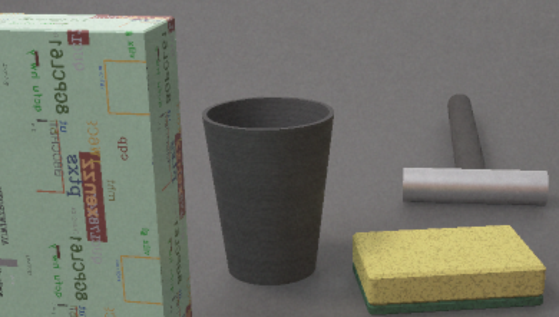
depth from camera for the hammer near (472, 171)
In meters, please. Just the number.

0.702

depth from camera for point (95, 32)
In meters, please. Just the number.

0.375

depth from camera for the sponge near (446, 270)
In meters, please. Just the number.

0.529

depth from camera for point (220, 105)
In meters, please. Just the number.

0.593

depth from camera for point (19, 205)
In meters, please. Just the number.

0.407

depth from camera for point (73, 266)
In meters, please. Just the number.

0.411

